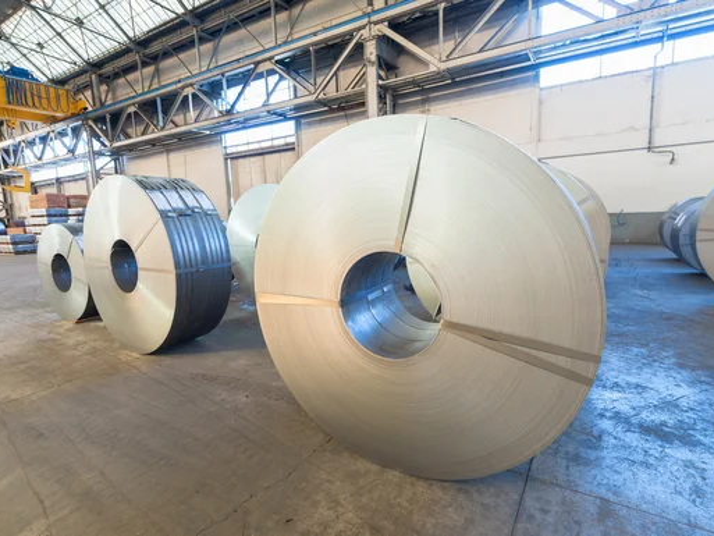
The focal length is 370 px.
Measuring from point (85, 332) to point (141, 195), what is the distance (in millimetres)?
2022

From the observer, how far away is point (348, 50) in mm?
7626

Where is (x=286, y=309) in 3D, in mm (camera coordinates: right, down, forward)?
(-329, 192, 1712)

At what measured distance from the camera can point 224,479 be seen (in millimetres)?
1684

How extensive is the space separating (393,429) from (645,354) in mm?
2580

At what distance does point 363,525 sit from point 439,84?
9402mm

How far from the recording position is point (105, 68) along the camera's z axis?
13776 millimetres

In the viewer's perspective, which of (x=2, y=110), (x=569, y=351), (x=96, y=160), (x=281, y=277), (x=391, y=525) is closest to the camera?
(x=569, y=351)

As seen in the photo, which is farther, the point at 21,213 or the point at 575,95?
the point at 21,213

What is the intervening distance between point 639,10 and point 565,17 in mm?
2241

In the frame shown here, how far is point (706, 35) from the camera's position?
24.5ft

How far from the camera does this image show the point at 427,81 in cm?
871

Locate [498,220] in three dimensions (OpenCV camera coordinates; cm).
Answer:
(46, -15, 124)

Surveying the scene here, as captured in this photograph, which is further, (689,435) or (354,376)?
(689,435)

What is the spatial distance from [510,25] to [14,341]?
985cm

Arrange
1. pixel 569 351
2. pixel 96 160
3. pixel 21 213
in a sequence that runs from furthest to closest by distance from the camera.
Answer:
pixel 21 213 → pixel 96 160 → pixel 569 351

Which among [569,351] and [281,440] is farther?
[281,440]

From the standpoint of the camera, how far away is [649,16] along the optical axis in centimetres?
569

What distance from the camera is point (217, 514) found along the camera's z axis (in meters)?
1.49

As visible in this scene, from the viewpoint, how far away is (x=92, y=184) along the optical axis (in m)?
14.6

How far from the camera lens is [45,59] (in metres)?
13.2

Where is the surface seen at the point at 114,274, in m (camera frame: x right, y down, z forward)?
(-2.24, 0.06, 3.39)

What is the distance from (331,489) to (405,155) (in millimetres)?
1418
